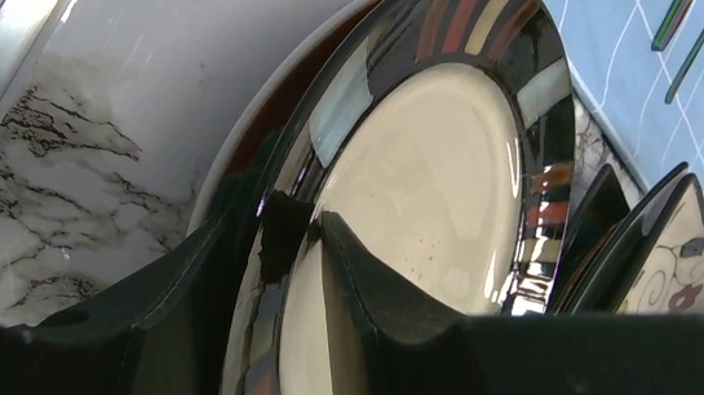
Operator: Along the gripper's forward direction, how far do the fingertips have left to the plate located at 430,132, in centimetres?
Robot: ~5.0 centimeters
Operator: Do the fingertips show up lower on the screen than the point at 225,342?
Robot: no
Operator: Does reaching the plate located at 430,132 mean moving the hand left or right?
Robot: right
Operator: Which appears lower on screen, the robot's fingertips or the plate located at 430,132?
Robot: the robot's fingertips
